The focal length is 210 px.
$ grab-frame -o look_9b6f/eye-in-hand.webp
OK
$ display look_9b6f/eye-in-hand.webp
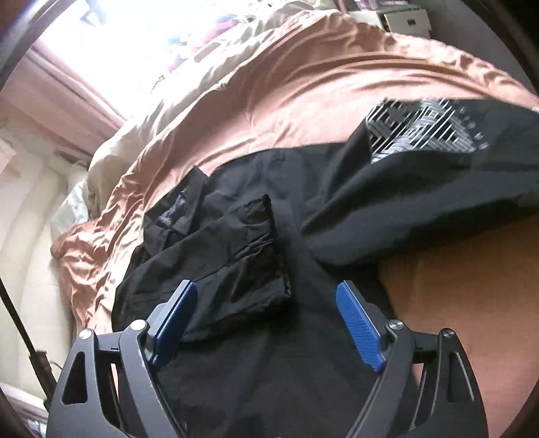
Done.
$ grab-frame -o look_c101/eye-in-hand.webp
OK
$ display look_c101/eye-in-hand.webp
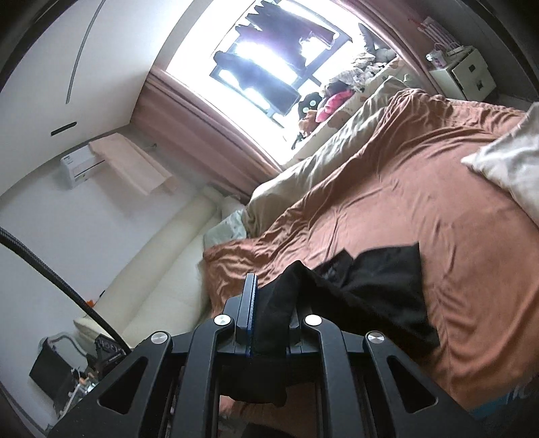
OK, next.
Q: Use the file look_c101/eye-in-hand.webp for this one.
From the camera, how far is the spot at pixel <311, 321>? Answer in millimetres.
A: 77
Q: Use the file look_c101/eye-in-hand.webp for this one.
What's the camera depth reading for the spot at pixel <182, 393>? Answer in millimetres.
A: 41
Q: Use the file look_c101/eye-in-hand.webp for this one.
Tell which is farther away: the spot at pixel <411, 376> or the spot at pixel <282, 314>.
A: spot at pixel <282, 314>
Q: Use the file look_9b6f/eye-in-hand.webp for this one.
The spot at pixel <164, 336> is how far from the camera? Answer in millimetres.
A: 69
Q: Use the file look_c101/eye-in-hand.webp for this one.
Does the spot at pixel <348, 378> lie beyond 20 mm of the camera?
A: Yes
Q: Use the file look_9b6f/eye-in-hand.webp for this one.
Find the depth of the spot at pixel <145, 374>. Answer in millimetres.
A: 45
